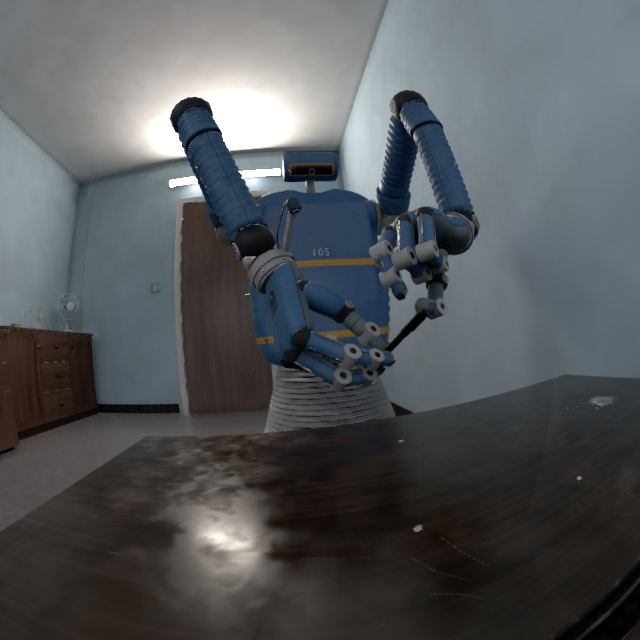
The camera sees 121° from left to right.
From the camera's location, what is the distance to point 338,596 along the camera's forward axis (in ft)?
0.369

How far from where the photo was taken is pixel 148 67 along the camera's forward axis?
4.575 feet

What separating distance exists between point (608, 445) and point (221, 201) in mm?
692

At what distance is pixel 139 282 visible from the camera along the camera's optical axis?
2579 millimetres

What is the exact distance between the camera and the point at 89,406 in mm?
2194

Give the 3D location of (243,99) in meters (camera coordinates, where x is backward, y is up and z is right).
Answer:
(-2.005, 1.847, -0.641)

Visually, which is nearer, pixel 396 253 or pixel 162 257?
pixel 396 253

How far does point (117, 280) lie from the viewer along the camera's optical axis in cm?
254.9

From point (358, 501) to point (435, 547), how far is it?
0.293 ft

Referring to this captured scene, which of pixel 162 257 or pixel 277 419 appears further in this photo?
pixel 162 257

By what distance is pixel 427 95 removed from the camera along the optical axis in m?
1.088

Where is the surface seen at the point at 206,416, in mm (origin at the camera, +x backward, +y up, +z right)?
(-2378, -828, -974)

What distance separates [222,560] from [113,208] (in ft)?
11.661

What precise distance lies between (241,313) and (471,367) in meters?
1.982

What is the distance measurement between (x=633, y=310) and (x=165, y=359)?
304.9 centimetres

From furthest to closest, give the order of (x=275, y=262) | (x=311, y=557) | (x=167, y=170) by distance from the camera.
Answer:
(x=167, y=170)
(x=275, y=262)
(x=311, y=557)

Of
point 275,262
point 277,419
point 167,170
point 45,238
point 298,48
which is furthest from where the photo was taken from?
point 167,170

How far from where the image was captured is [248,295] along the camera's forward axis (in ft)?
8.338

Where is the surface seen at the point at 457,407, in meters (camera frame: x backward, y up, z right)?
(-0.479, -0.154, 0.242)

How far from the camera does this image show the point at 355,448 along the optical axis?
1.168 ft

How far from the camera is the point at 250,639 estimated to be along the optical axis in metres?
0.080

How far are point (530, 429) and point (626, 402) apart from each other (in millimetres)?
184

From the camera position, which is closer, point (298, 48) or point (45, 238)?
point (298, 48)
